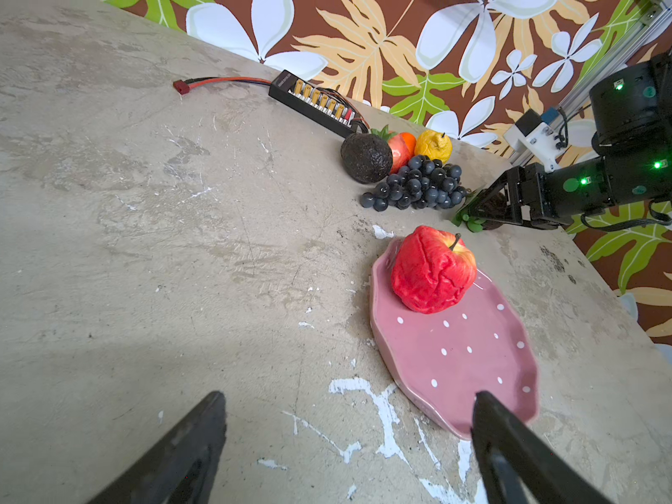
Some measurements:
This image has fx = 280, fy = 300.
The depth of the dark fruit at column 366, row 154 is 34.7 centimeters.
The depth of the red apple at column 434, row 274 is 23.7 centimeters.
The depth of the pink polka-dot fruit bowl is 27.2 centimeters.
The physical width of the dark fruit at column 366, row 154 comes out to 6.6 centimeters.
